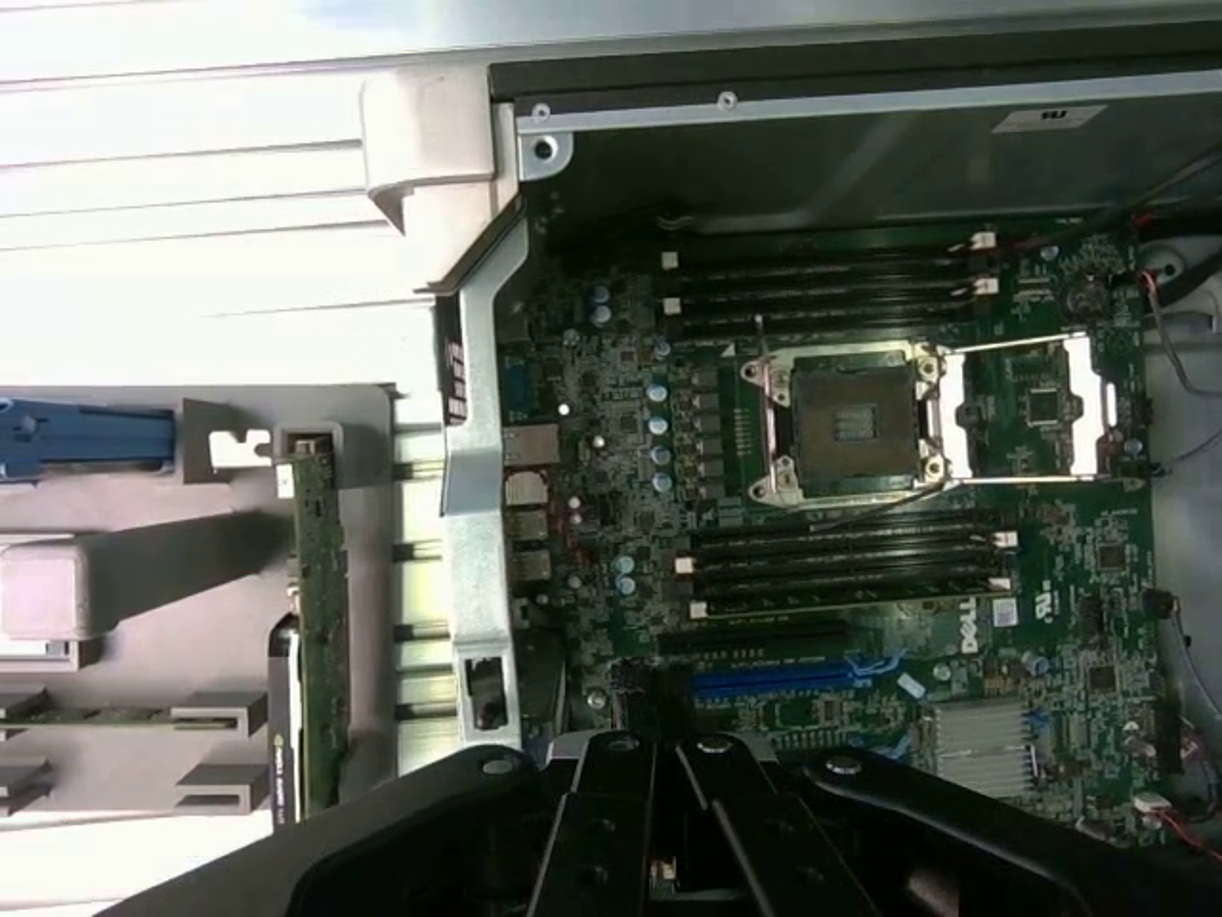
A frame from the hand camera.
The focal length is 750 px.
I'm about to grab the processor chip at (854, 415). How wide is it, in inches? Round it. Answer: 2 in
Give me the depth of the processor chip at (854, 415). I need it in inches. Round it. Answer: 14 in
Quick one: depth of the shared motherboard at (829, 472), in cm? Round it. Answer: 35 cm
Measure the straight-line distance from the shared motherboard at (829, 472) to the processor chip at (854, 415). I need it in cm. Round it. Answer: 3 cm
